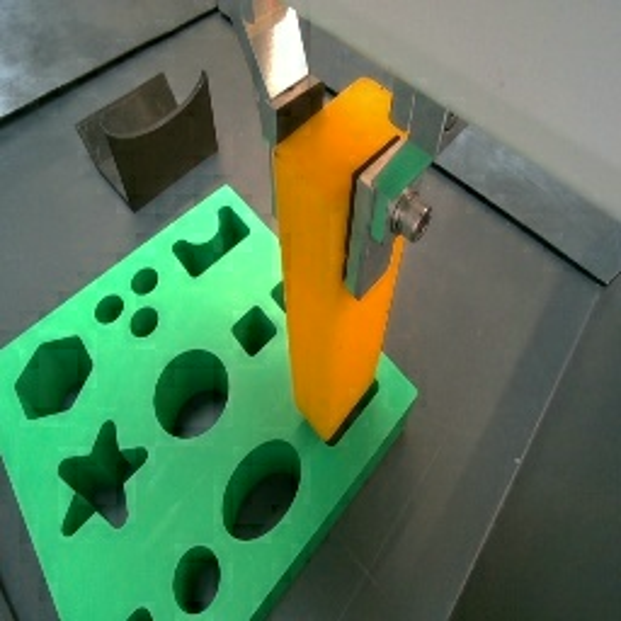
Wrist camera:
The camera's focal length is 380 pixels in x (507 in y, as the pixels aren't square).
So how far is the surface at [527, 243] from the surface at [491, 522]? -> 0.233 m
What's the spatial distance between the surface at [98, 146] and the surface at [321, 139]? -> 0.409 m
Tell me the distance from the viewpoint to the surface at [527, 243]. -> 0.399 m
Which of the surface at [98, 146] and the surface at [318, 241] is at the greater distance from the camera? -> the surface at [98, 146]
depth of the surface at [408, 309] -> 0.362 m
